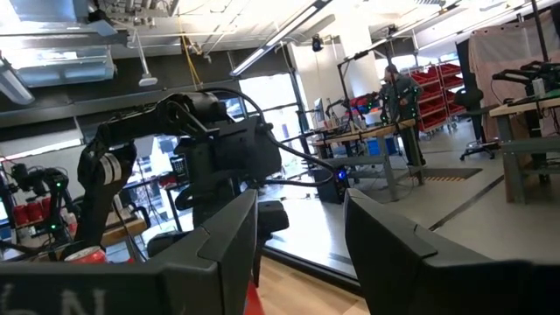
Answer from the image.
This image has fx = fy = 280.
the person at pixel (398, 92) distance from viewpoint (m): 3.372
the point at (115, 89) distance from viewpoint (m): 4.336
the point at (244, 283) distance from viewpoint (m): 0.084
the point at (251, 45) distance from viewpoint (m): 4.964
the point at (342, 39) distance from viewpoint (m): 4.878
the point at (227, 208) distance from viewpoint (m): 0.087
